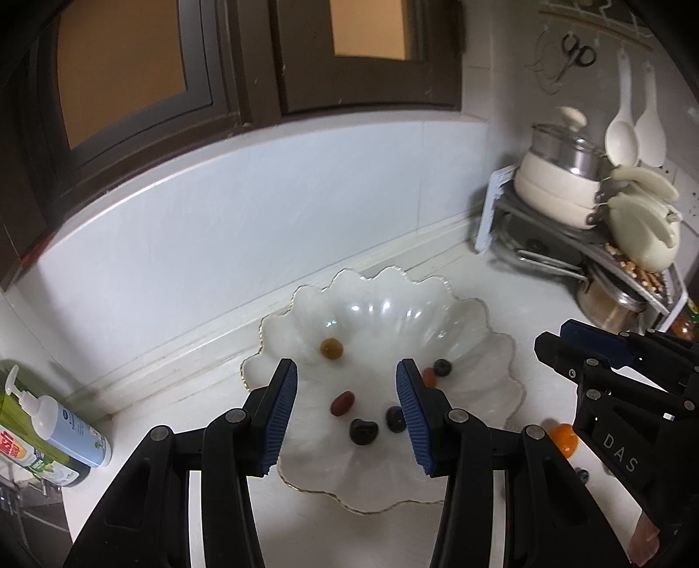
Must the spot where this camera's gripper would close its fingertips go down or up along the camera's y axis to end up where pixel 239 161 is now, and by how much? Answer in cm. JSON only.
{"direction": "up", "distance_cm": 16.6}

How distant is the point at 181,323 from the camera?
0.937ft

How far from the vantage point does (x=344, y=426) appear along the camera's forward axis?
0.854 ft

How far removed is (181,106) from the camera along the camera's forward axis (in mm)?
242

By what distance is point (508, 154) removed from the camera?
0.442 meters

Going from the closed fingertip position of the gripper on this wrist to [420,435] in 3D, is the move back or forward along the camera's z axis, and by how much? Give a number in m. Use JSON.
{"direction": "back", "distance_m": 0.058}

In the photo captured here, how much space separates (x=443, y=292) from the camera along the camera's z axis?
319mm

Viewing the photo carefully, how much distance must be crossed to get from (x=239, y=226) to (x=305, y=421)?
217mm

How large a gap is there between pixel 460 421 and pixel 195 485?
303 mm

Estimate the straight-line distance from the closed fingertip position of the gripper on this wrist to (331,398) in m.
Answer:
0.175

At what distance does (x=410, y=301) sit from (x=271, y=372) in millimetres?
191

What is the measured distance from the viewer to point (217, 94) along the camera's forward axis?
0.258 meters

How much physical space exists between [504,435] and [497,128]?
0.541m

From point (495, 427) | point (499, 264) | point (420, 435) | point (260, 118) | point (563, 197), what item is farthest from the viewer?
point (499, 264)

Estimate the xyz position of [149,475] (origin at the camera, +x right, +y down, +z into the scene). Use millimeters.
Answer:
(-55, 50, 47)

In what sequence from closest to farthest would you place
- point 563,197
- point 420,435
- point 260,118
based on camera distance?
point 420,435
point 260,118
point 563,197

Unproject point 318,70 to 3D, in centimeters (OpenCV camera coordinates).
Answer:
(-3.4, -28.4, 24.7)

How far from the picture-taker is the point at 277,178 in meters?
0.256

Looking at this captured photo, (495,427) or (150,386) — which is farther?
(150,386)

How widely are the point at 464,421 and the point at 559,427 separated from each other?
264mm

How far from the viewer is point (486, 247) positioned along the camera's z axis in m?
0.464

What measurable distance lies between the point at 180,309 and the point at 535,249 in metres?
0.601

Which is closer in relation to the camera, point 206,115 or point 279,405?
point 279,405

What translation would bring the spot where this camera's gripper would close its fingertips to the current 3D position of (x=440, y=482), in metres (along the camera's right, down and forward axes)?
(0.078, 0.119, 0.043)

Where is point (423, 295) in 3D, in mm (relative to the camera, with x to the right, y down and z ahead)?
(99, -2, 332)

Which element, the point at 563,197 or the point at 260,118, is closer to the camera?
the point at 260,118

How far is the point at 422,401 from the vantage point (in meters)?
0.082
